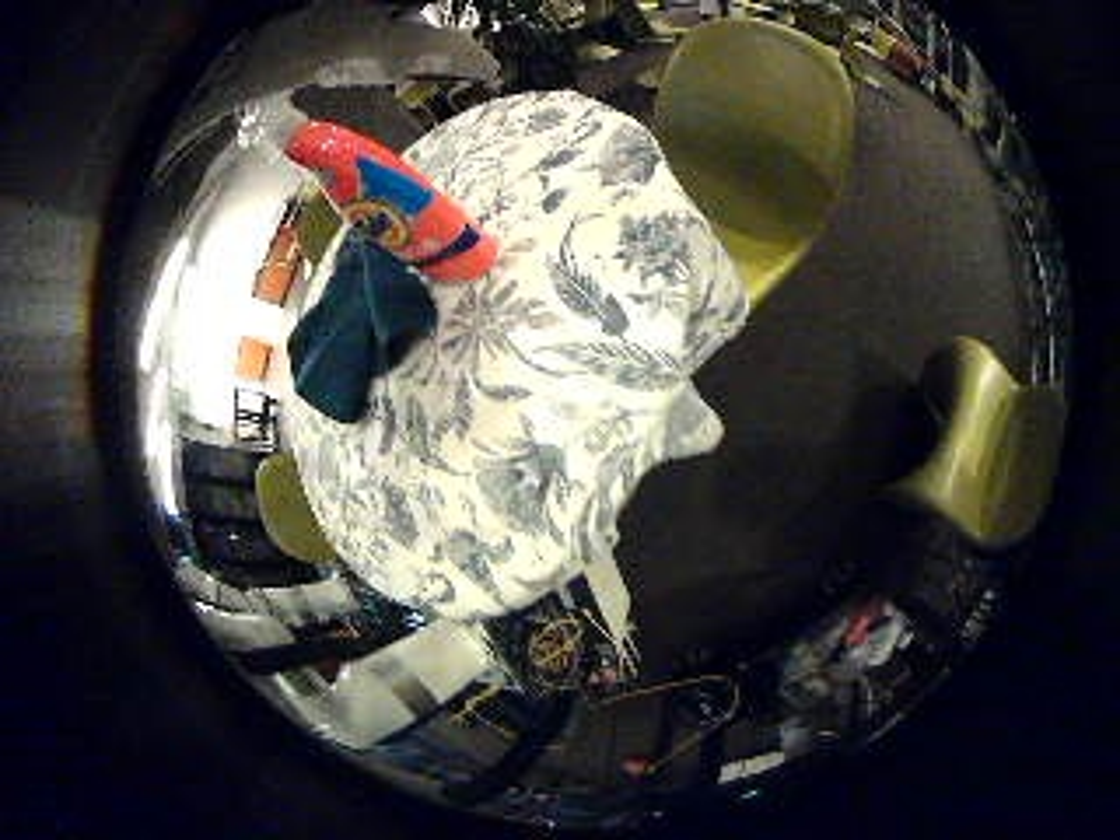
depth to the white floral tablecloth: 20.3 centimeters
